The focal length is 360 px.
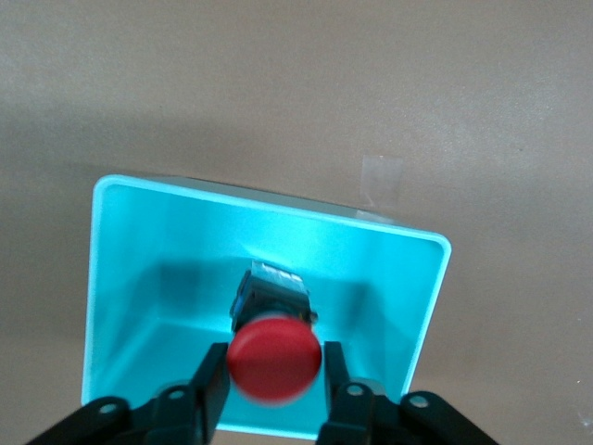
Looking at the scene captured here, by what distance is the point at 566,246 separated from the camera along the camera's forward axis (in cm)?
22.6

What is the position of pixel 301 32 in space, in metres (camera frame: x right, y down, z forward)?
(0.001, -0.100, 0.185)

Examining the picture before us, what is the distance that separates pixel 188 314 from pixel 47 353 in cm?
9.2

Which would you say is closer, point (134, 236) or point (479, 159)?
point (134, 236)

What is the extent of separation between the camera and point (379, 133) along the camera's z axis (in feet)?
0.657

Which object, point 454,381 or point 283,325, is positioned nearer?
point 283,325

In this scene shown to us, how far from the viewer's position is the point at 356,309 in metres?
0.224

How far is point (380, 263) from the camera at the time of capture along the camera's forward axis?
20.6 cm

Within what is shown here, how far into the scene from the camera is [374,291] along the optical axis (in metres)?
0.209

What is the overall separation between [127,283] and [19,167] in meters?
0.095

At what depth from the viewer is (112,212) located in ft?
0.459

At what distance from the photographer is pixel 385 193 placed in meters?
0.209

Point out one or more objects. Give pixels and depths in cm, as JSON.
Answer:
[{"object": "cyan box", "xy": [131, 278], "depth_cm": 17.0}, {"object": "red button", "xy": [273, 360], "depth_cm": 13.7}]

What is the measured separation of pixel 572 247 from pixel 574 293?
33mm

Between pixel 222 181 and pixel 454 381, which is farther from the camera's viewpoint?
pixel 454 381

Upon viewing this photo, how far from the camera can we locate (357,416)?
0.328ft

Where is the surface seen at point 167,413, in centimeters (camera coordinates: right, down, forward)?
(-3.9, 5.5, 10.5)

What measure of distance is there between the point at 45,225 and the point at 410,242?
0.199 meters
